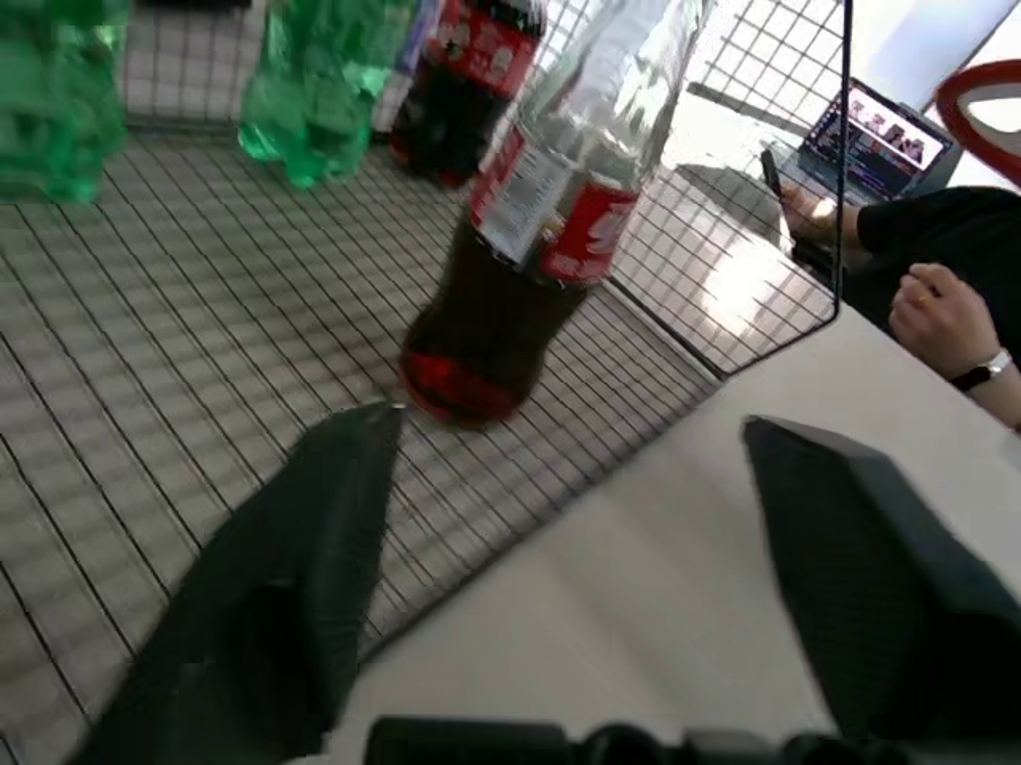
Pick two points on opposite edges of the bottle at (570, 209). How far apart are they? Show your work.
True size ≈ 4.7 cm
Endpoints: (485, 170), (620, 232)
Apparent size = √((620 - 485)² + (232 - 170)²) = 149 px
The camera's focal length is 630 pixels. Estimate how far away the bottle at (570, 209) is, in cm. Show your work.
Distance = focal length · true size / apparent size = 630 · 4.7 / 149 = 19.9 cm
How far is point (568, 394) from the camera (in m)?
0.278
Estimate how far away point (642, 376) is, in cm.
31.6
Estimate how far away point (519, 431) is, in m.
0.248
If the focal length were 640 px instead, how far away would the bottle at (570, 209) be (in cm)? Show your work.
Distance = focal length · true size / apparent size = 640 · 4.7 / 149 = 20.2 cm
